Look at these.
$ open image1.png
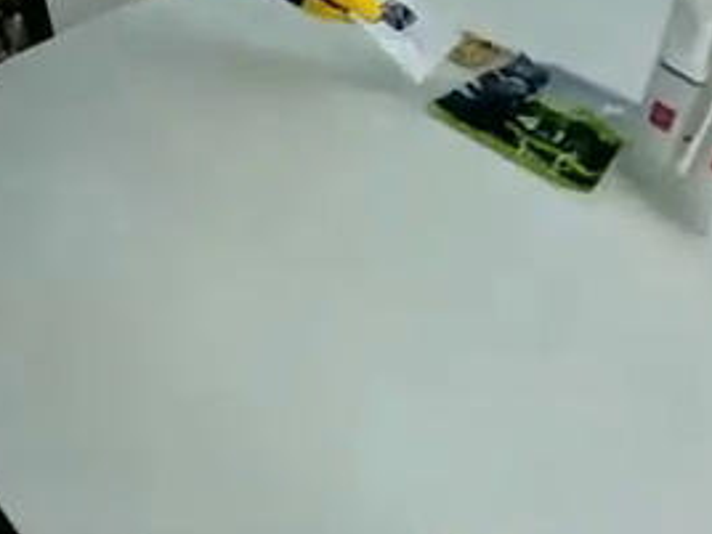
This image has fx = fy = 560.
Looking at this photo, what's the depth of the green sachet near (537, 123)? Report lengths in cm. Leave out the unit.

35.2

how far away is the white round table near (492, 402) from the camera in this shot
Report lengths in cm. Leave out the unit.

21.1

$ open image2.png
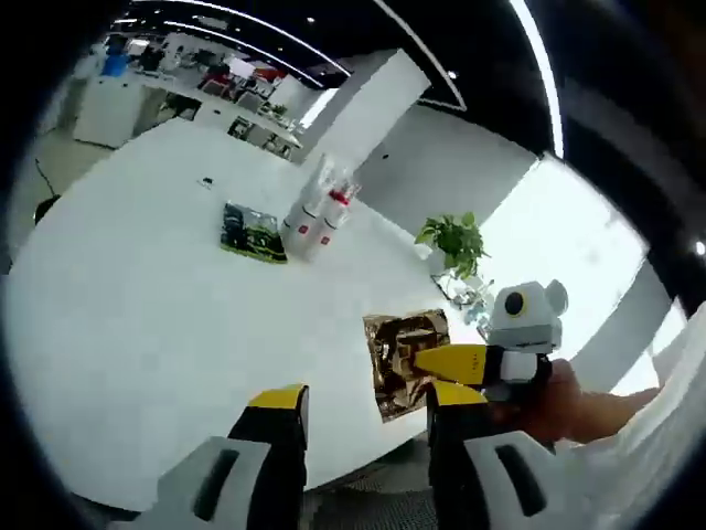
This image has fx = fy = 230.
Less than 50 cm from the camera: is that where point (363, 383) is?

yep

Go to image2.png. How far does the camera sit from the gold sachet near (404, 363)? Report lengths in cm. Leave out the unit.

13.8

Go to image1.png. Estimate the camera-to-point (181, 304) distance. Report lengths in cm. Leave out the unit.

22.9

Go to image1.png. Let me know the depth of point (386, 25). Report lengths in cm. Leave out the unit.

33.7

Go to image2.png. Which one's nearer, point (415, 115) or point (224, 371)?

point (224, 371)

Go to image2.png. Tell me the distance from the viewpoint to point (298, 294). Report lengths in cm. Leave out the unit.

33.8

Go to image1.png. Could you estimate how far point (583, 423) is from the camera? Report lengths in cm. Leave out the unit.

20.7

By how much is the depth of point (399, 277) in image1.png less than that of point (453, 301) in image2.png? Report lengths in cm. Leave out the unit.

75.7

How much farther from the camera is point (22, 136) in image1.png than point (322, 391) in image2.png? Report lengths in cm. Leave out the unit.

7.3

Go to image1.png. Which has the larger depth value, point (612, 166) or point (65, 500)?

point (612, 166)

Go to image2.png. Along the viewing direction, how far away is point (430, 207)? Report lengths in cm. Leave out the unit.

279.4

